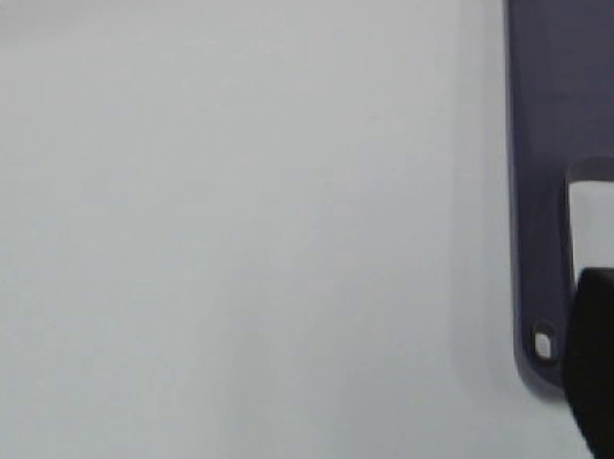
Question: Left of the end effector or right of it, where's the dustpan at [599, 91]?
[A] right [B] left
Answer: [A] right

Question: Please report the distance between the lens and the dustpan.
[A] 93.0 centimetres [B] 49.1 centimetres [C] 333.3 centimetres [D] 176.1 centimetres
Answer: [B] 49.1 centimetres

